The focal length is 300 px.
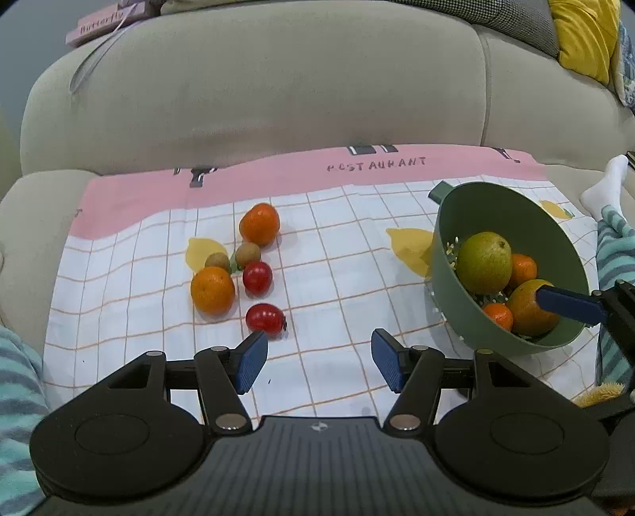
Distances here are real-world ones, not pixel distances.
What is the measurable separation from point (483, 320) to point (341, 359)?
123mm

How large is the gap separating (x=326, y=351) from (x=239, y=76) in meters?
0.410

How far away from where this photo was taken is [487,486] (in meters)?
0.036

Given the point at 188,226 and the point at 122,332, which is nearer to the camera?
the point at 122,332

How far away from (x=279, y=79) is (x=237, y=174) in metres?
0.168

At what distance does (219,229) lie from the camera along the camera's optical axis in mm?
341

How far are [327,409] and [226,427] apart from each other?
0.607ft

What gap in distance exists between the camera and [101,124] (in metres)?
0.359

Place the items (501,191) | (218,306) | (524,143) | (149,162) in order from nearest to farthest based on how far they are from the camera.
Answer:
1. (218,306)
2. (501,191)
3. (149,162)
4. (524,143)

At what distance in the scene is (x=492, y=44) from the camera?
40.4 centimetres

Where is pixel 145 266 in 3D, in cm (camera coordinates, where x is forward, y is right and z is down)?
(30.6, -20.4, 0.2)

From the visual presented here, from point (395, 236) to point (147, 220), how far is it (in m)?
0.321

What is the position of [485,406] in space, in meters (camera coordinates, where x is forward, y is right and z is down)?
(0.059, 0.042, 0.035)

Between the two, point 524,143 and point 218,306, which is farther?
point 524,143

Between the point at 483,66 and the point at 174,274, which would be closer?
the point at 174,274

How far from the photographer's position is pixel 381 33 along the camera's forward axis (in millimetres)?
377

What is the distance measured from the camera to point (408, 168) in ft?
1.400

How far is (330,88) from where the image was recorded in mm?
414

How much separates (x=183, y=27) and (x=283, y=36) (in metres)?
0.169

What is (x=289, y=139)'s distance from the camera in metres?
0.449

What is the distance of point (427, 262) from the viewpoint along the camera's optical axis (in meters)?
0.314

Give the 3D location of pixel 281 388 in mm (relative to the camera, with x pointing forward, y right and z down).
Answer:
(234, -32, 105)

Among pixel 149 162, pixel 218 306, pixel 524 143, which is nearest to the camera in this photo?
pixel 218 306
